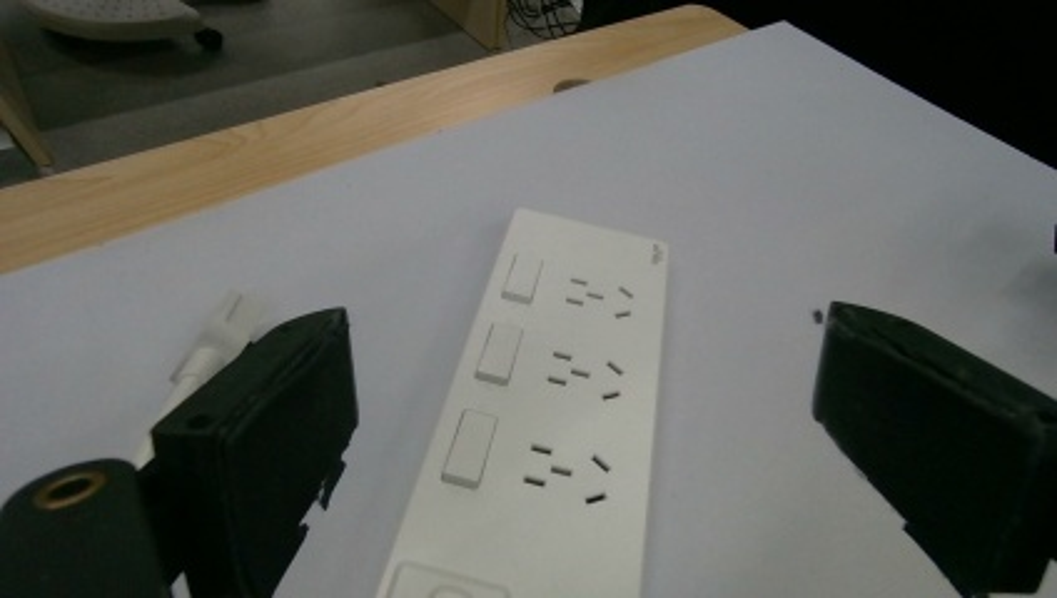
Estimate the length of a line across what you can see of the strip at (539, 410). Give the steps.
True size ≈ 8.5 cm
Endpoints: (446, 403), (654, 420)
Size in the image = sqrt((654 - 446)^2 + (420 - 403)^2) = 209 px
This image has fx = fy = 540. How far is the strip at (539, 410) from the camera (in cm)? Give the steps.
Depth = focal length * true size / size in the image = 540 * 8.5 / 209 = 22.0 cm
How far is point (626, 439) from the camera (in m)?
0.215
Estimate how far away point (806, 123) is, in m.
0.427
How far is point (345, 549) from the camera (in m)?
0.202
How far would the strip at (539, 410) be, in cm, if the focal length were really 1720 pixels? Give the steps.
Depth = focal length * true size / size in the image = 1720 * 8.5 / 209 = 70.0 cm
